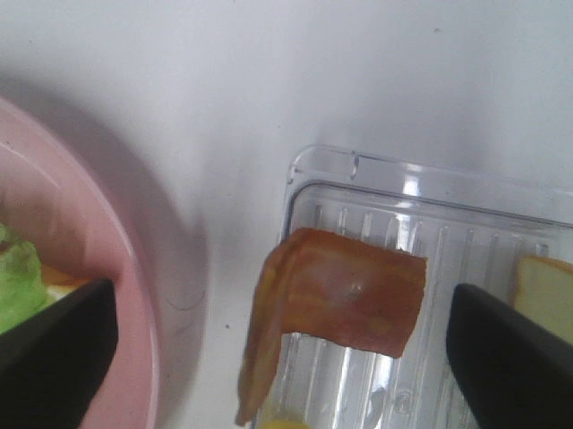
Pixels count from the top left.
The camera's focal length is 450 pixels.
fingertips—the tray located at column 472, row 222 distance? (Unit: meters) Tell me briefly.
=> It measures 0.104 m.
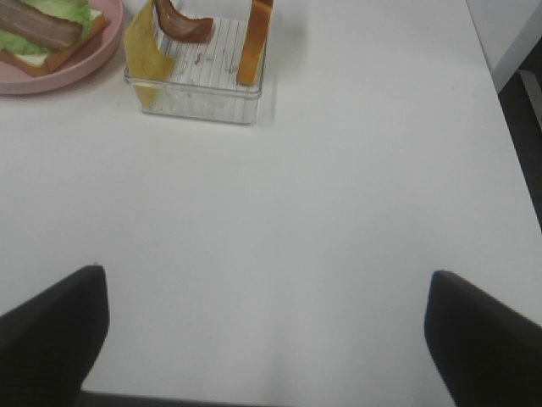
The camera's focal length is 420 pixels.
fingertips—the bacon strip located at column 55, row 33 distance? (Unit: meters) Tell me briefly.
=> It measures 0.440 m.
